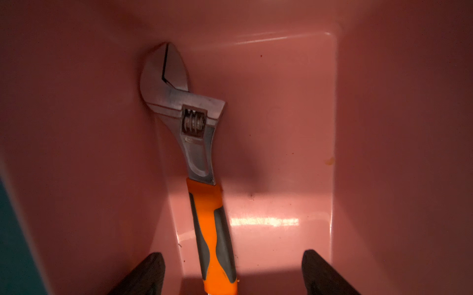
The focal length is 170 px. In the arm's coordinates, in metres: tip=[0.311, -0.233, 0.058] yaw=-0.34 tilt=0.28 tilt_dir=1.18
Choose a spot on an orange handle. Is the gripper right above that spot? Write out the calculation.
Orange handle: at (212, 234)
Where the gripper would land: (233, 208)
Error right in the picture ~ -0.016 m
Error up in the picture ~ -0.013 m
Picture right, in the arm's axes = (cos(yaw), sin(yaw)) = (cos(-0.34), sin(-0.34)) = (0.943, -0.333)
Picture up, in the arm's axes = (-sin(yaw), cos(yaw)) = (0.333, 0.943)
Move = error right * picture right + error up * picture up = -0.016 * (0.943, -0.333) + (-0.013) * (0.333, 0.943) = (-0.019, -0.007) m
Target = tip + move = (0.311, -0.233) + (-0.019, -0.007) = (0.292, -0.240) m
Distance to move = sqrt((-0.019)**2 + (-0.007)**2) = 0.02025 m
Lined up (within 0.02 m)? 0.02025 >= 0.02, so no
